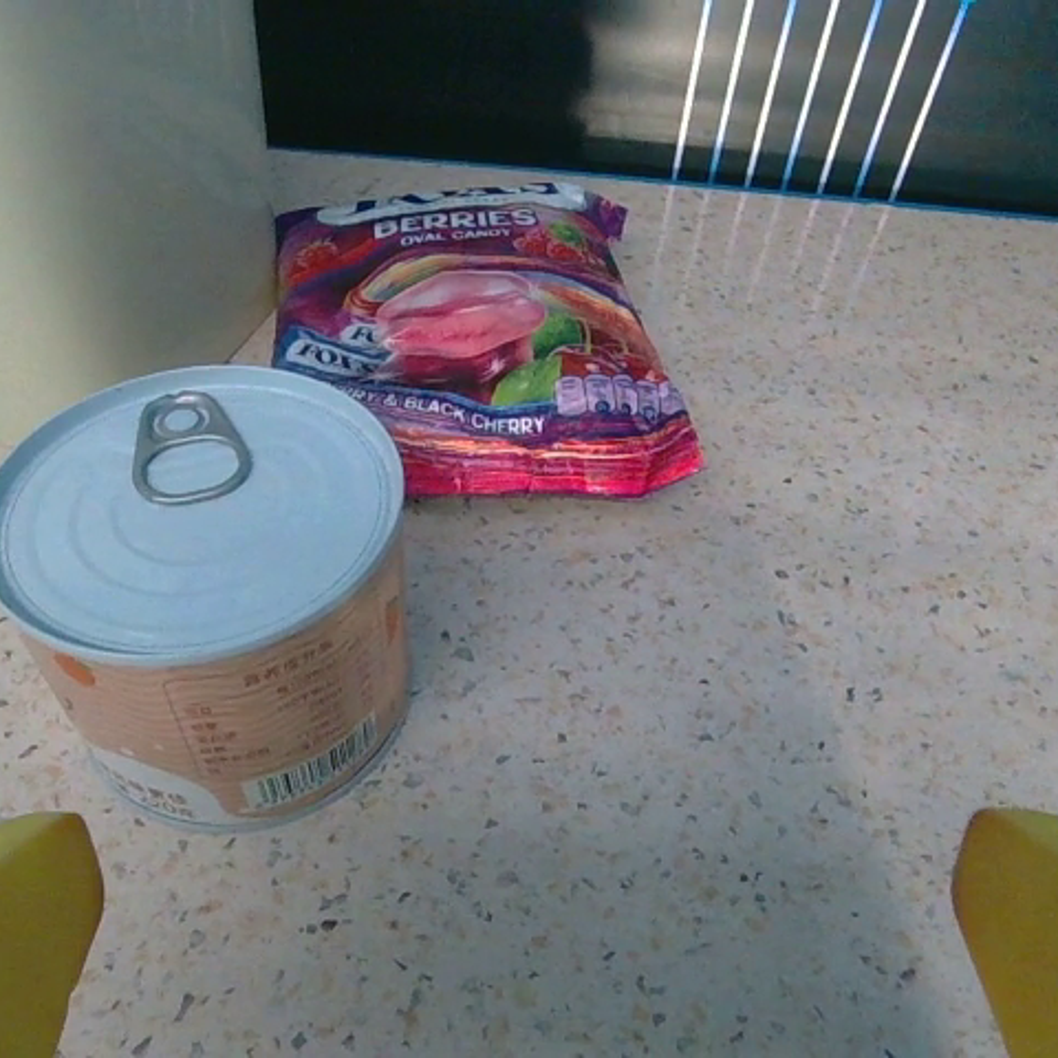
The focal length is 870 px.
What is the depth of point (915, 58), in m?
0.395
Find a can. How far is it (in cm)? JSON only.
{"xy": [188, 538], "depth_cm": 15.1}
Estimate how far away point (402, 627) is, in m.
0.178
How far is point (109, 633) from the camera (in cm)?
13.6
